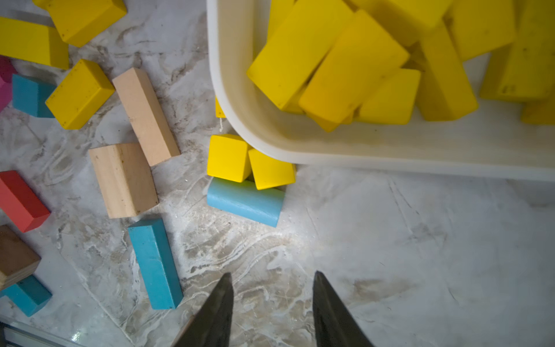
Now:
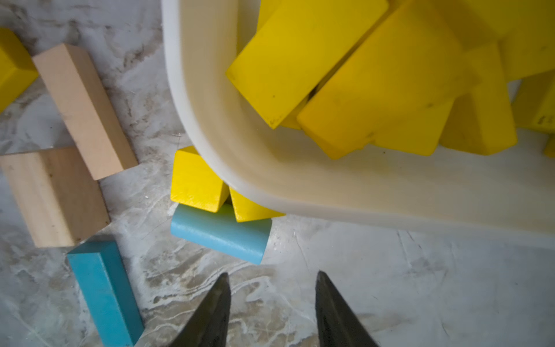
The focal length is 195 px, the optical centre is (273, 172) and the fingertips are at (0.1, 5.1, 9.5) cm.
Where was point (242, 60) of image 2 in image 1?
[258, 61]
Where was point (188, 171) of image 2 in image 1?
[219, 150]
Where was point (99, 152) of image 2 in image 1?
[154, 144]
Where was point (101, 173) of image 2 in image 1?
[155, 160]
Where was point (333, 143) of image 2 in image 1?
[326, 118]
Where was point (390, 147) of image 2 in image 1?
[374, 120]
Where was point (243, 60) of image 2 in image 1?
[258, 61]
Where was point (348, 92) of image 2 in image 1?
[331, 76]
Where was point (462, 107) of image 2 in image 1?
[428, 83]
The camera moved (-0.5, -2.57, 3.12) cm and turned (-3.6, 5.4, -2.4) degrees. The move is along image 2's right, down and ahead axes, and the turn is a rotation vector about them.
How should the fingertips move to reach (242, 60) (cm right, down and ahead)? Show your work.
Same point in image 1: (258, 61)
Lens distortion: small, but non-square pixels can throw off triangulation
Depth by eye: about 7.9 cm
Right of the camera: about -1.2 cm
Down from the camera: about -4.3 cm
From the fingertips = (right, down, depth) - fingertips = (-1.2, -4.3, 7.9) - (0.1, 5.1, 9.5) = (-1.3, -9.4, -1.6) cm
Is that point where the fingertips would close? no
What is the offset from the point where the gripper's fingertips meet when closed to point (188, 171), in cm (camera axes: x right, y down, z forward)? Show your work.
Same point in image 1: (219, 150)
Lens distortion: small
Without the rotation = (219, 150) rotated by (3.6, -5.4, 2.4) degrees = (199, 134)
Parallax in y = 134 - 171 = -37 px
Pixels from centre = 134 - 172 = -38 px
Depth = (focal length * move down - pixels from centre * move ahead) / parallax = (195 * (-2.57) - (-38) * 3.12) / (-37) = (-501.15 - (-118.56)) / (-37) = -382.59 / (-37) = 10.3 cm
Right of the camera = (x - centre x) * depth / focal length = (188 - 273) * 10.3 / 195 = -4.5 cm
Down from the camera = (y - centre y) * depth / focal length = (171 - 172) * 10.3 / 195 = -0.1 cm
From the fingertips = (right, down, depth) - fingertips = (-4.5, -0.1, 10.3) - (0.1, 5.1, 9.5) = (-4.6, -5.2, 0.8) cm
Is that point where the fingertips would close? no
